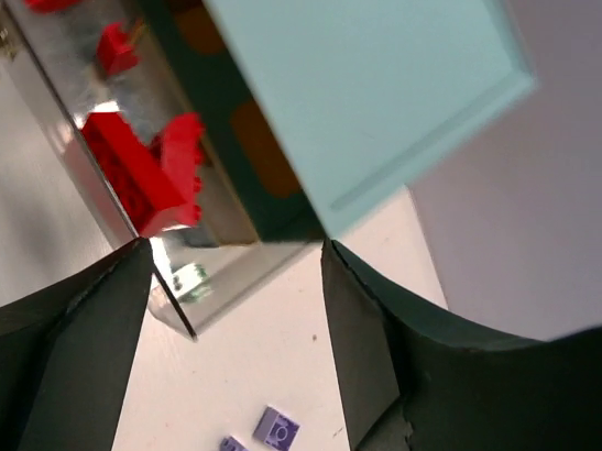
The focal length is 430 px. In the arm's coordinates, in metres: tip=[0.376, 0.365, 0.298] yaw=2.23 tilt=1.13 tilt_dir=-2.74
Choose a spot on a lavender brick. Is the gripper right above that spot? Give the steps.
Lavender brick: pixel (277, 430)
Where the gripper would land: (99, 264)
Gap right in the image ≈ 0.179 m
Gap up in the image ≈ -0.162 m
Image right, in the arm's axes = (cos(yaw), sin(yaw)) = (cos(2.23), sin(2.23)) = (-0.612, 0.790)
Image up, in the arm's axes = (-sin(yaw), cos(yaw)) = (-0.790, -0.612)
Move = gap right * image right + gap up * image up = 0.179 * (-0.612, 0.790) + (-0.162) * (-0.790, -0.612) = (0.018, 0.241) m
Target = tip + move = (0.376, 0.365) + (0.018, 0.241) = (0.394, 0.606) m
Distance to move = sqrt(0.018^2 + 0.241^2) = 0.242 m
Lined up (within 0.02 m)? 0.242 >= 0.02, so no
